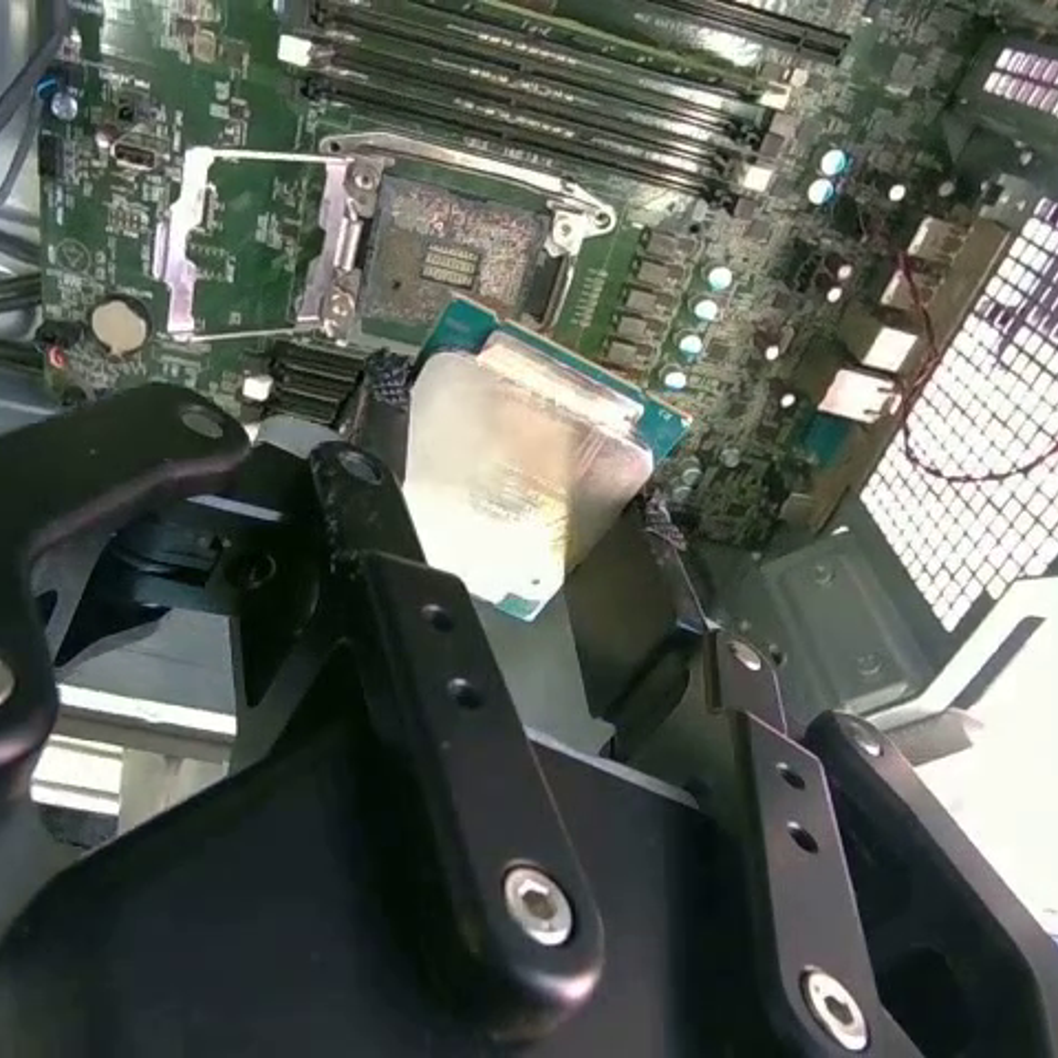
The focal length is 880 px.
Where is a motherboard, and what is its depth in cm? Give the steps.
Location: (675, 186)
Edges: (45, 274), (891, 274)
Size in pixels = 891 - 45 = 846 px
Actual size ~ 29.9 cm
Distance from the camera = focal length * actual size / size in pixels = 880 * 29.9 / 846 = 31.1 cm
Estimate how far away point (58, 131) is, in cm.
28.7
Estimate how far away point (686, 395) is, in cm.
33.8
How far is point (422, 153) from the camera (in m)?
0.288
